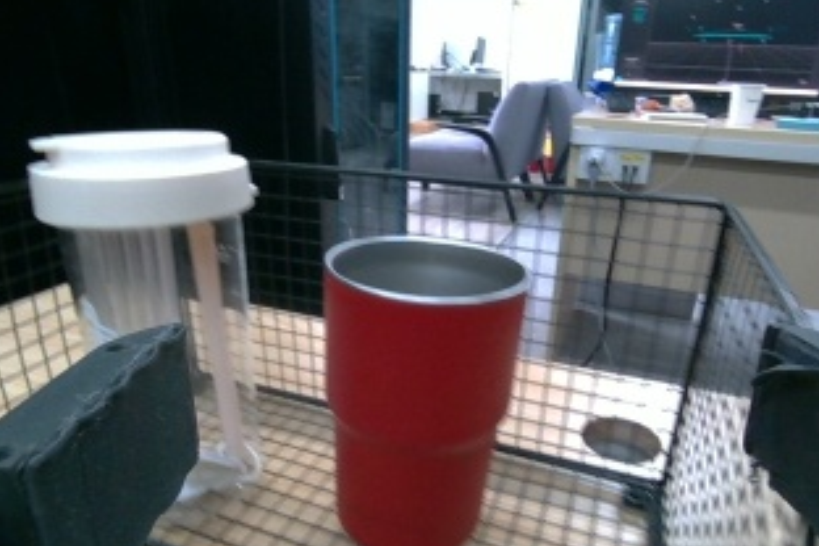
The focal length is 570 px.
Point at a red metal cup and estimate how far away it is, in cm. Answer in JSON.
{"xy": [423, 387], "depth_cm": 21.1}
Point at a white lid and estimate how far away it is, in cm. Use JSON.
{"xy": [145, 190], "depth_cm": 21.1}
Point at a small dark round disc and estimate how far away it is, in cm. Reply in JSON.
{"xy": [620, 439], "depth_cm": 36.3}
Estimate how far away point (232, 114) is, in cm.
136.4
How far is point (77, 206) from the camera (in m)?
0.210
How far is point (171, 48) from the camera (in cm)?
134.8
